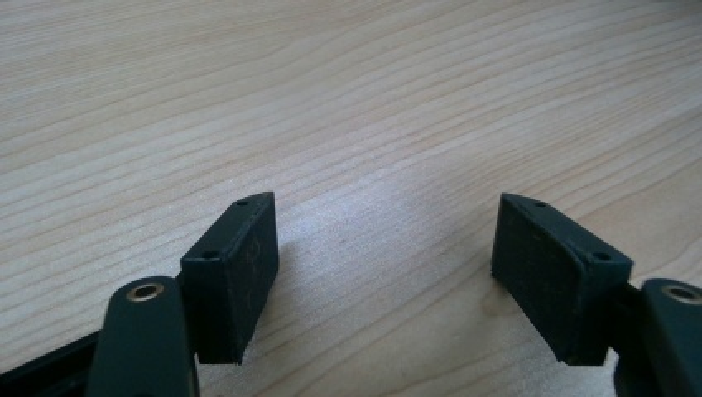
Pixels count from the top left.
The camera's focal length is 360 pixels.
Q: I want to know how far the point at 313,316 is from the camera. Measure in cm. No need to be exact.
A: 10
Q: I want to know how far the point at 78,91 is from the camera. Measure in cm. No need to be exact.
A: 14
Q: I want to know how far the point at 326,338 is from the camera. Measure in cm. No need to be exact.
A: 9
Q: I want to know how far the point at 90,151 is from the camera. Measure in cm. No need to be exact.
A: 12
Q: I want to know how far the point at 257,242 is from the camera. Measure in cm. No need to be exact.
A: 8
Q: I want to know how far the point at 65,38 is from the camera. Measure in cm. No need to be exact.
A: 16
Q: What's the z-distance of the point at 492,58 from the camera? Measure in cm. No need to be exact.
A: 15
Q: Tell me how far it is between the point at 492,58 and the point at 90,151. Measure in cm. No need to be exact.
A: 16
